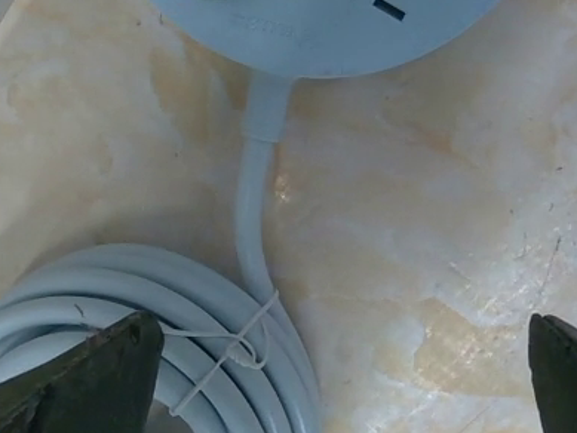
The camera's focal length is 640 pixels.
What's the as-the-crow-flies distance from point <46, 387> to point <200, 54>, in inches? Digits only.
4.2

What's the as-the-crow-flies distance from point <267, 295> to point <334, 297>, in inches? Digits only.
0.8

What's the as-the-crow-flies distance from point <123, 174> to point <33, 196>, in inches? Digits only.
1.2

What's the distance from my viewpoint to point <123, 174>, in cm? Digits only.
19.5

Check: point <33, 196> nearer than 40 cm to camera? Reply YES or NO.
YES

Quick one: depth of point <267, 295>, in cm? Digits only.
19.9

